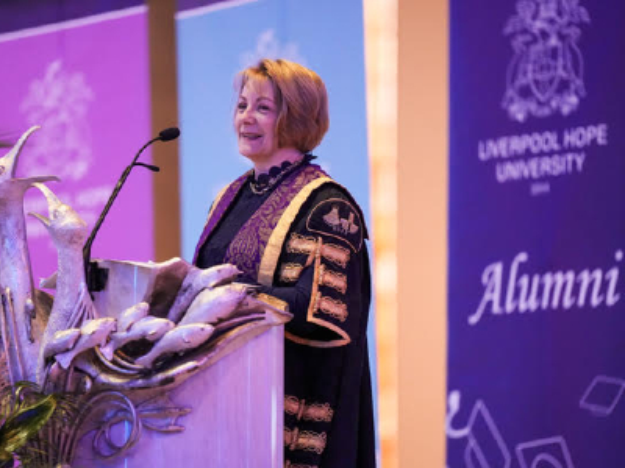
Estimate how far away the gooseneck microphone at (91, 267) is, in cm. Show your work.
Edge pixels: (172, 126), (90, 291)
Real size parallel to the image plane: about 37.9 cm
Size in pixels = sqrt((172 - 90)^2 + (291 - 126)^2) = 184 px
Focal length: about 2790 px
Distance = focal length * real size / size in pixels = 2790 * 37.9 / 184 = 574.7 cm
